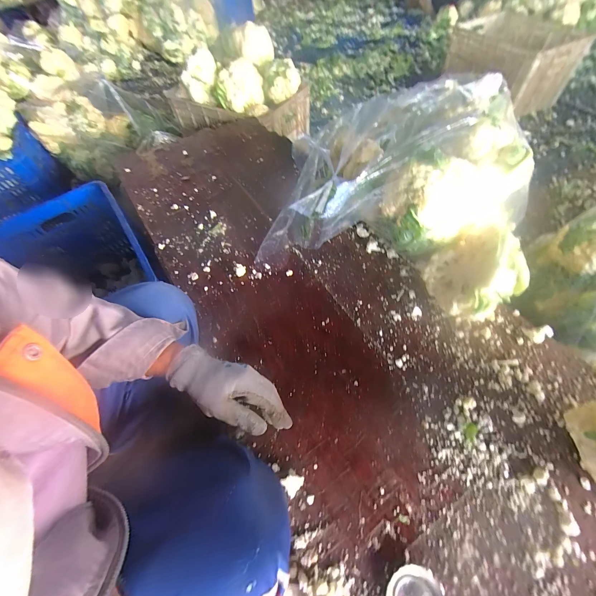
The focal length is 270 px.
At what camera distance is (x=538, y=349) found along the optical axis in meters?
0.457

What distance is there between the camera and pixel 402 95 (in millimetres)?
604

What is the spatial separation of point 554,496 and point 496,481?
0.225 ft

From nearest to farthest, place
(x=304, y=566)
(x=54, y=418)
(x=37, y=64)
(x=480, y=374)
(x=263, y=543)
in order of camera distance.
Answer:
(x=54, y=418) → (x=263, y=543) → (x=304, y=566) → (x=480, y=374) → (x=37, y=64)

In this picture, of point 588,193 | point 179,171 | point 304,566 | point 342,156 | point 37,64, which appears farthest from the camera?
point 37,64

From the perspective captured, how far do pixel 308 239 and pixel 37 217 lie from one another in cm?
83.7

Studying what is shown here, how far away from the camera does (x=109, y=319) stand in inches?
13.92

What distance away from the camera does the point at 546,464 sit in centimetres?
36.9

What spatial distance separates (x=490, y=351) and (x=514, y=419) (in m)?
0.106

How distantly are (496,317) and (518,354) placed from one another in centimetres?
7.1

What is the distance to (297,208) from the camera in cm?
57.8

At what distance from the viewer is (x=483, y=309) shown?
435mm

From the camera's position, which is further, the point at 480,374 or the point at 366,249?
the point at 366,249

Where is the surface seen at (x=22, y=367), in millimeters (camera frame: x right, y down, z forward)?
(-194, 49, 188)

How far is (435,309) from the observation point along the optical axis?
51.0 centimetres

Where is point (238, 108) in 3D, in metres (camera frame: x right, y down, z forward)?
(-0.228, -0.729, 1.027)

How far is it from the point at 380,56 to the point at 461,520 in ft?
7.100

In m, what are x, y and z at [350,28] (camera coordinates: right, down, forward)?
(0.378, -1.933, 1.914)

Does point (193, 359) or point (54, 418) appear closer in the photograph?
point (54, 418)

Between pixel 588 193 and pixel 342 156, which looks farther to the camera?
pixel 588 193

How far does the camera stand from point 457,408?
414 mm

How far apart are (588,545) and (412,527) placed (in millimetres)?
206

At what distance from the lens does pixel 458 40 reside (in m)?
1.357
